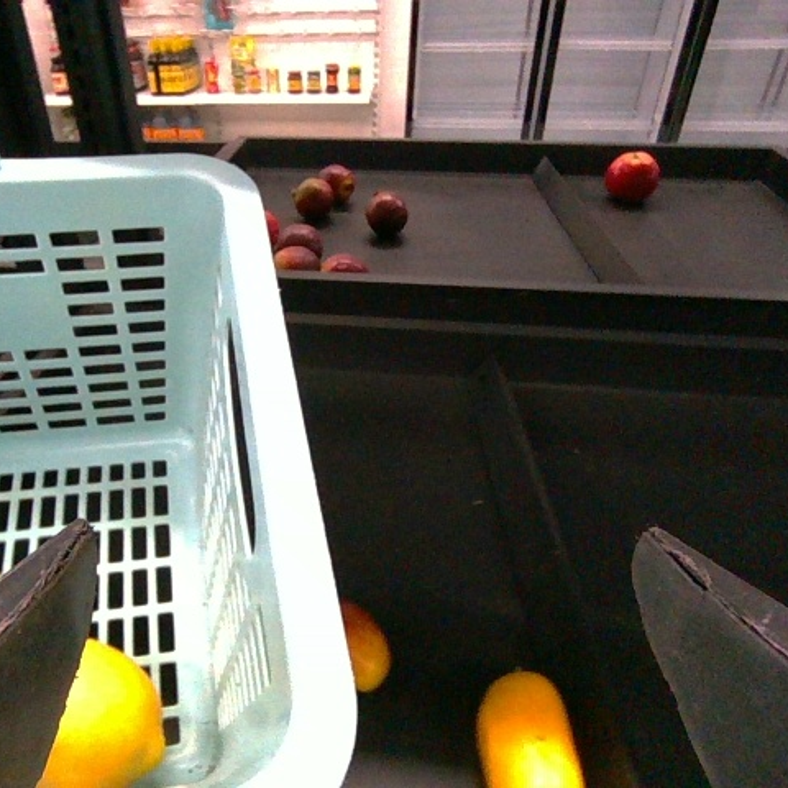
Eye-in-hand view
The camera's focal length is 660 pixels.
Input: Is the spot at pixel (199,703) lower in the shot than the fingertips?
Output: Yes.
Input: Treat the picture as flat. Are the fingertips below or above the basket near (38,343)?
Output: In the picture, the fingertips are below the basket near (38,343).
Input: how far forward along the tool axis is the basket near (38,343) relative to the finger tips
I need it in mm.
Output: Around 244 millimeters forward.
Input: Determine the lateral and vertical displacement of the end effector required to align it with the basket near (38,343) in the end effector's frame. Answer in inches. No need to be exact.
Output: You'd move 6 inches left and 3 inches down.
